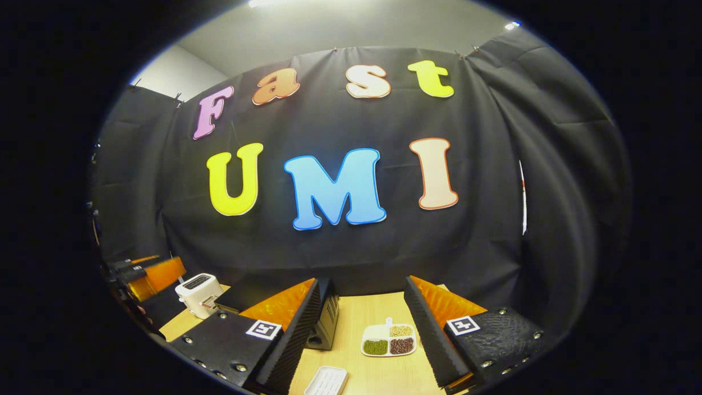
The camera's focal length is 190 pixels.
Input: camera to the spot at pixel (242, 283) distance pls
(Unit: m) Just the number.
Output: 0.478
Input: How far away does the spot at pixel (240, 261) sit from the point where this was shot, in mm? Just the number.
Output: 650
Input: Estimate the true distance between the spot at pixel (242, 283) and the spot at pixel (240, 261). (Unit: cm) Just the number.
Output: 20.6
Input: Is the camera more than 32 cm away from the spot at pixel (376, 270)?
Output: Yes
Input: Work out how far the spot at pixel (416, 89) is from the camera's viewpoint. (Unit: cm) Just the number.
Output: 62.8
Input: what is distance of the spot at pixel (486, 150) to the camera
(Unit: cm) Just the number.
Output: 59.5
